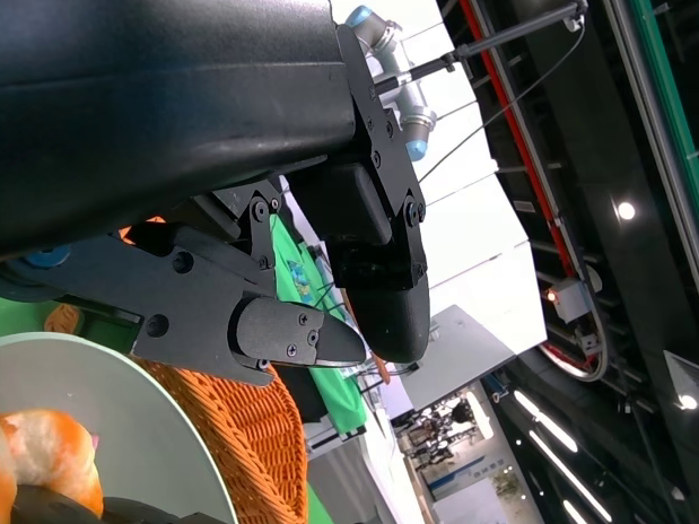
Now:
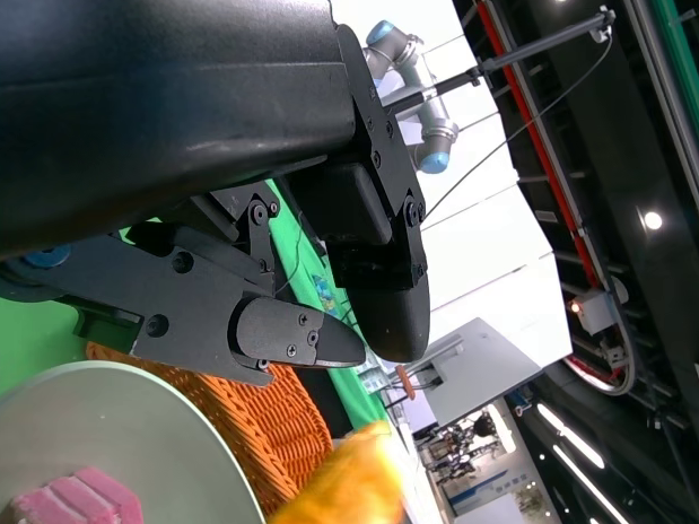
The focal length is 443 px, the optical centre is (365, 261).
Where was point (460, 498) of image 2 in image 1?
[439, 484]
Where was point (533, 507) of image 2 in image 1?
[509, 491]
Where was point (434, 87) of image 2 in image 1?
[409, 72]
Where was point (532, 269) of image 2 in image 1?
[508, 258]
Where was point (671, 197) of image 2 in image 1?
[644, 187]
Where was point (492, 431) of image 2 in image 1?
[470, 418]
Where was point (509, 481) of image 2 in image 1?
[487, 466]
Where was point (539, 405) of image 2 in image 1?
[515, 392]
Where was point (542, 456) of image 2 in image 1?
[519, 442]
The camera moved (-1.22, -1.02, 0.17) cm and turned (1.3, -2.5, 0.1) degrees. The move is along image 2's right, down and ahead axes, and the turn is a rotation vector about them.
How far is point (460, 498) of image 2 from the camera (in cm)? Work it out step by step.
In image 1: (439, 484)
Lens distortion: small
With the camera's turn undone = (439, 484) rotated by (-1.3, 2.5, -0.1) degrees = (460, 499)
Disparity in y = 499 - 498 = 1 px, too small to triangulate
Depth by eye ≈ 532.3 cm
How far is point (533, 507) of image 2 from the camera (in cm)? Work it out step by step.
In image 1: (509, 491)
Lens distortion: small
With the camera's turn undone = (509, 491) rotated by (-1.3, 2.5, -0.1) degrees = (533, 507)
Disparity in x = 533 - 533 = 0 px, too small to triangulate
Depth by eye ≈ 532.9 cm
